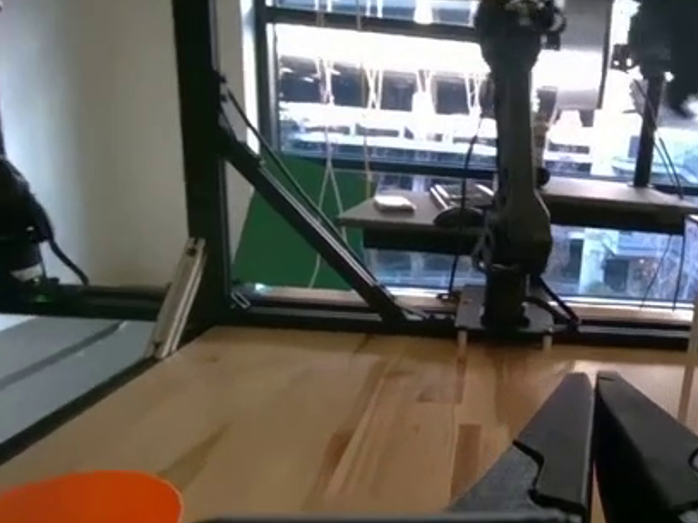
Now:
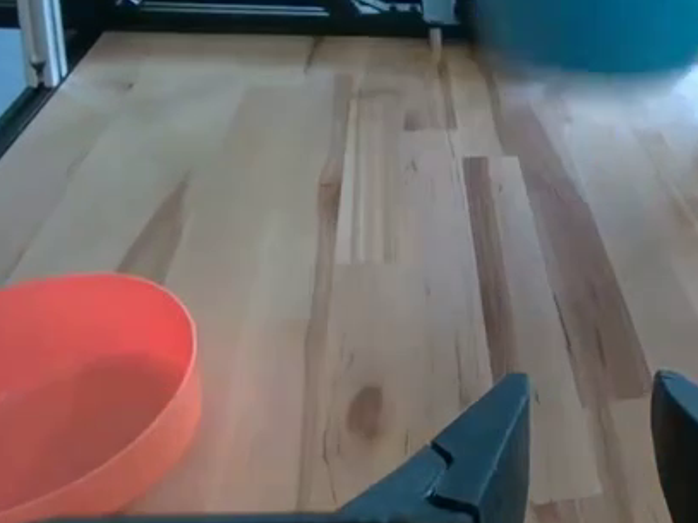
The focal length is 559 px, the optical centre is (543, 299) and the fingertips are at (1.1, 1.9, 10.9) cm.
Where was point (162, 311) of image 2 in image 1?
[158, 502]
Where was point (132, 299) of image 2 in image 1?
[139, 491]
